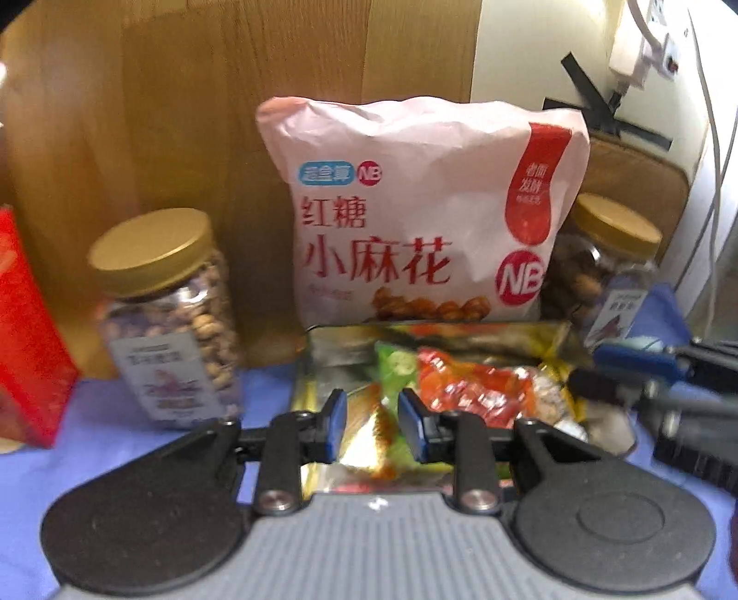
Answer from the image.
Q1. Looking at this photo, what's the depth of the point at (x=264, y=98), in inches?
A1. 7.5 in or so.

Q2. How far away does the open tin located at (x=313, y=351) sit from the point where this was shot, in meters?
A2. Roughly 0.236 m.

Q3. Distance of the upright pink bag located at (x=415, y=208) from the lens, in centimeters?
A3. I'd estimate 20.1 cm.

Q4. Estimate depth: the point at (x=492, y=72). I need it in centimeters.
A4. Maybe 21.2 cm.

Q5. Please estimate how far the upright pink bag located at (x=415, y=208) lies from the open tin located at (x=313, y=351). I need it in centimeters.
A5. About 11.7 cm apart.

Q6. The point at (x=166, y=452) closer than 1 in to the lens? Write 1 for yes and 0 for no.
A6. 0

